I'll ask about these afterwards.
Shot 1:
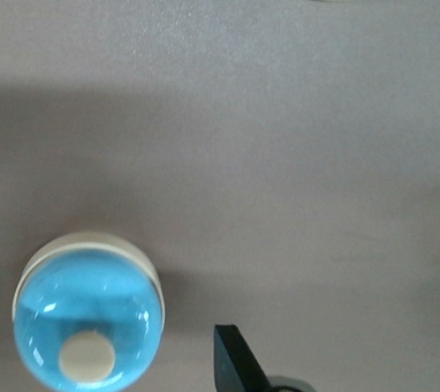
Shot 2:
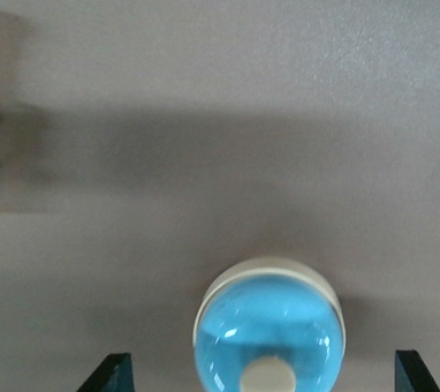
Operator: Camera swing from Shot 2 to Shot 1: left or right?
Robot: right
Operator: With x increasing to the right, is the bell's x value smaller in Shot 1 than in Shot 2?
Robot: yes
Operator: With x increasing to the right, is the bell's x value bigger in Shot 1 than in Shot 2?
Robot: no
